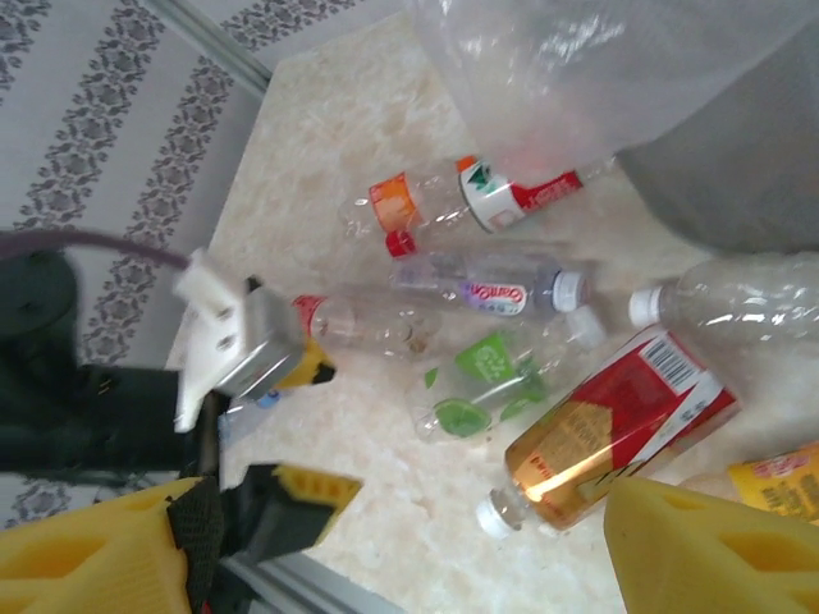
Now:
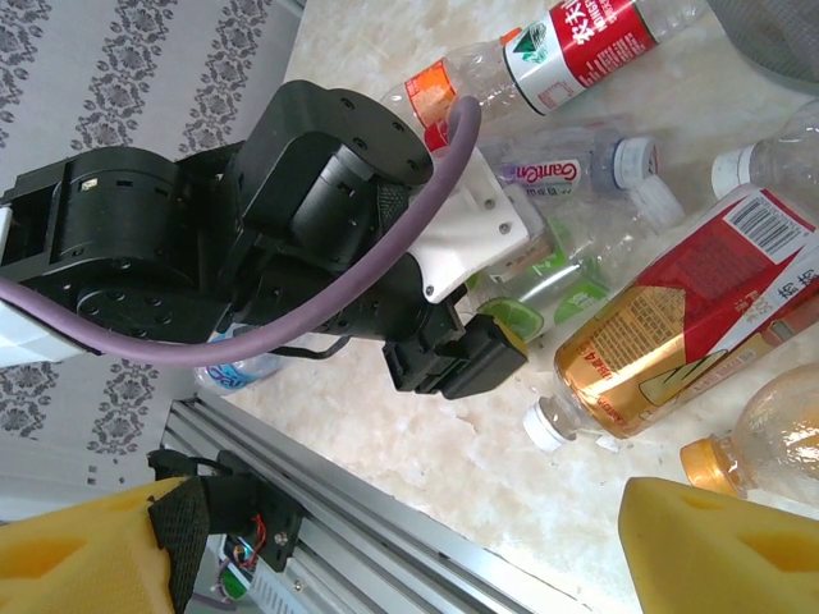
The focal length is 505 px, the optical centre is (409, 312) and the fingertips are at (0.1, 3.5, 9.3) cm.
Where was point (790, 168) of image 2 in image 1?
[687, 315]
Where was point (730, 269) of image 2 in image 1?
[645, 395]
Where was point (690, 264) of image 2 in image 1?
[614, 387]
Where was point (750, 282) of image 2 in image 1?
[660, 407]
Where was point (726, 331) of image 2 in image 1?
[643, 446]
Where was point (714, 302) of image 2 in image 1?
[634, 421]
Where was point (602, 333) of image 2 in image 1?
[544, 440]
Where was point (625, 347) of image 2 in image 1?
[564, 454]
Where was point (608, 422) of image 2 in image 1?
[550, 517]
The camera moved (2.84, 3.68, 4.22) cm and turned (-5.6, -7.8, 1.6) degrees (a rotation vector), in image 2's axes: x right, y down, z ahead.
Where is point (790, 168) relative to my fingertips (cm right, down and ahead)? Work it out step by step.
Same point in image 1: (687, 315)
Lens distortion: small
Corrected for the turn = (687, 315) rotated by (5.6, 7.8, -1.6) degrees = (786, 254)
Disparity in y = 254 - 168 = 86 px
Pixels from centre = 254 - 312 = -58 px
Depth = (focal length * move down - pixels from centre * move ahead) / disparity = (505 * 3.68 - (-58) * 4.22) / 86 = (1858.4 - (-244.76)) / 86 = 2103.16 / 86 = 24.5 cm
Right of the camera: about 18.8 cm
Down from the camera: about -7.1 cm
From the fingertips = (right, down, depth) - fingertips = (18.8, -7.1, 24.5) - (0.1, 3.5, 9.3) = (18.7, -10.6, 15.2) cm
Is that point where the fingertips would close? no
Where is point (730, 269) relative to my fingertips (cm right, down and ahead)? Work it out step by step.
Same point in image 1: (645, 395)
Lens distortion: small
Corrected for the turn = (645, 395) rotated by (5.6, 7.8, -1.6) degrees = (734, 341)
Disparity in y = 341 - 269 = 72 px
Pixels from centre = 341 - 312 = 29 px
Depth = (focal length * move down - pixels from centre * move ahead) / disparity = (505 * 3.68 - 29 * 4.22) / 72 = (1858.4 - 122.38) / 72 = 1736.02 / 72 = 24.1 cm
Right of the camera = (x - centre x) * depth / focal length = (730 - 409) * 24.1 / 505 = 15.3 cm
Down from the camera = (y - centre y) * depth / focal length = (269 - 312) * 24.1 / 505 = -2.1 cm
From the fingertips = (right, down, depth) - fingertips = (15.3, -2.1, 24.1) - (0.1, 3.5, 9.3) = (15.2, -5.6, 14.8) cm
Is that point where the fingertips would close? no
